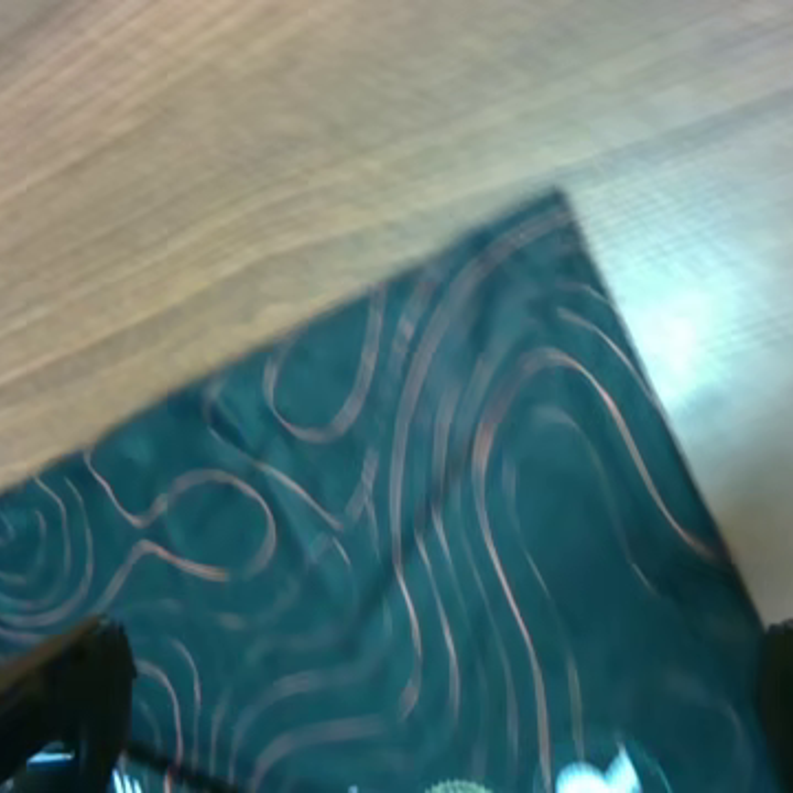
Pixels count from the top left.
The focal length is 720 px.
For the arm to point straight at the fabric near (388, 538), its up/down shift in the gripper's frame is 3.4 in down.
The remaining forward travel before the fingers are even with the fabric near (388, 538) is 5.7 in.
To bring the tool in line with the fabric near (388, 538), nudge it left.
